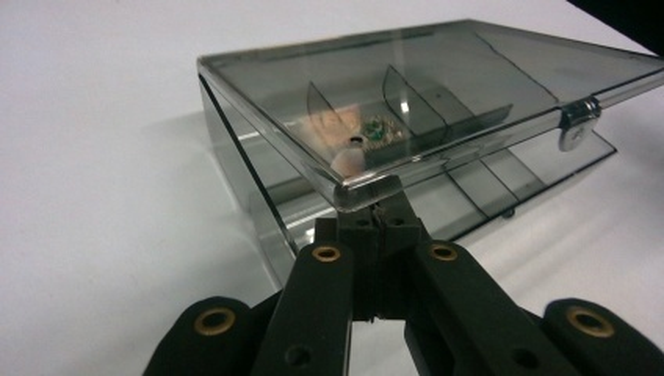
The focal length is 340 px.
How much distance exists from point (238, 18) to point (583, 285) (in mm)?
296

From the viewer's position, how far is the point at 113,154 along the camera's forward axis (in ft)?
0.574

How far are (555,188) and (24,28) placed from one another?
0.360m

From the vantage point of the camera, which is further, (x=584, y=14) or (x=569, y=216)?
(x=584, y=14)

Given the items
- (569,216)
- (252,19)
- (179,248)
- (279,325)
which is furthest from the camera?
(252,19)

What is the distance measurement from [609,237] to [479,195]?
3.28 inches

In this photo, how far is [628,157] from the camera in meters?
0.255

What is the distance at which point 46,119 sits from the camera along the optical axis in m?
0.181

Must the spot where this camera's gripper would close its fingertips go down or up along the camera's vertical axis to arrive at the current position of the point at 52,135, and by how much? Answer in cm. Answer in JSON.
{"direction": "up", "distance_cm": 3.5}

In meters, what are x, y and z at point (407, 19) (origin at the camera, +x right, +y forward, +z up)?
(0.072, 0.323, 0.161)

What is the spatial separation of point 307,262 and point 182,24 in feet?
0.837

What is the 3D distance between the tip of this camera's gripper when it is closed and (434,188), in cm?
9.9

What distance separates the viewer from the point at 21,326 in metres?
0.124

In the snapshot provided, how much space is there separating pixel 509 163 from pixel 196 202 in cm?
19.5

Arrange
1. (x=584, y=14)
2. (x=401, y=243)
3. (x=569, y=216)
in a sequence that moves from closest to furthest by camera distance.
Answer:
(x=401, y=243) → (x=569, y=216) → (x=584, y=14)

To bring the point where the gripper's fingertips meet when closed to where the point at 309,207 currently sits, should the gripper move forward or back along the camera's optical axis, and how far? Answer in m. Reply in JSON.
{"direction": "forward", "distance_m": 0.062}

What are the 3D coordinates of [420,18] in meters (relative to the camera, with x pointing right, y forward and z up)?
(0.086, 0.330, 0.166)

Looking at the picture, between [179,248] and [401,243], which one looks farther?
[179,248]

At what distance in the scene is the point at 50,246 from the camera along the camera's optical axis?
0.466ft

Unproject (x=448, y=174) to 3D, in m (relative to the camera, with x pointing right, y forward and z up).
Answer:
(0.071, 0.207, 0.008)

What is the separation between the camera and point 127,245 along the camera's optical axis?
0.149 m

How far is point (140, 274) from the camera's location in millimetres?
142

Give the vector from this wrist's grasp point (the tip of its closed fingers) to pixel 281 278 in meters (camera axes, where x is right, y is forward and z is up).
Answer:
(-0.031, 0.027, -0.030)

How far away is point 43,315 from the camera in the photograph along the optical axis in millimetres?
127

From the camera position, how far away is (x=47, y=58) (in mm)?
208

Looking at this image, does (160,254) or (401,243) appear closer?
(401,243)

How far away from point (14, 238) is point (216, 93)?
0.344 feet
